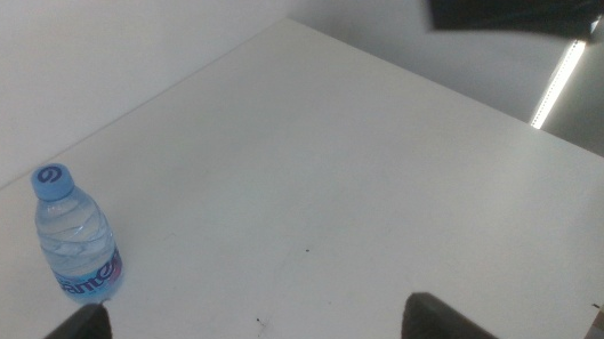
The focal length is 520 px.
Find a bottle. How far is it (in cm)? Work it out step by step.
Location: (72, 226)
Endpoints: (42, 248), (104, 217)
Apparent size = sqrt((104 - 42)^2 + (248 - 217)^2) = 69 px
True size ≈ 6.1 cm
Distance = focal length * true size / apparent size = 520 * 6.1 / 69 = 46.0 cm
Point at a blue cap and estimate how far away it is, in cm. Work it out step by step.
Location: (51, 180)
Endpoints: (35, 189), (70, 175)
Apparent size = sqrt((70 - 35)^2 + (189 - 175)^2) = 38 px
True size ≈ 2.9 cm
Distance = focal length * true size / apparent size = 520 * 2.9 / 38 = 39.7 cm
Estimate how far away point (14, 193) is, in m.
0.646
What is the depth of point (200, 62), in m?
0.795
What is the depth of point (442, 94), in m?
0.747
